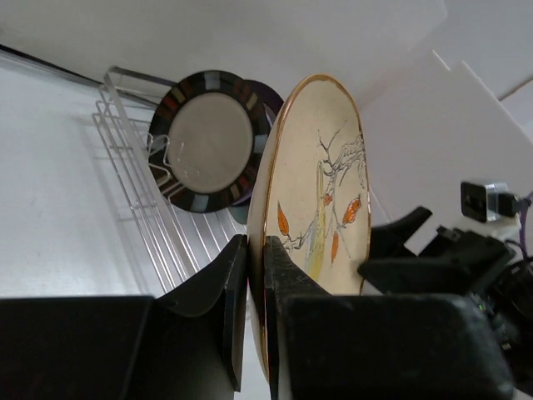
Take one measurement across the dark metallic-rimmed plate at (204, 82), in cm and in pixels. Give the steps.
Real size ≈ 21.7 cm
Edge pixels: (187, 210), (225, 72)
Apparent size = √((225 − 187)² + (210 − 72)²) = 143 px
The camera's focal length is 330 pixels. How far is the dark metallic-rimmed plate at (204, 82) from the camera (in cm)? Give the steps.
Depth = focal length × real size ÷ apparent size = 330 × 21.7 ÷ 143 = 50.1 cm
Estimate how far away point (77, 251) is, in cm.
39.9
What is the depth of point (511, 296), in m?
0.317
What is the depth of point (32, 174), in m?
0.405
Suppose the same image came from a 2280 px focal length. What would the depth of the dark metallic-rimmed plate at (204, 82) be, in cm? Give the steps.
Depth = focal length × real size ÷ apparent size = 2280 × 21.7 ÷ 143 = 346.0 cm
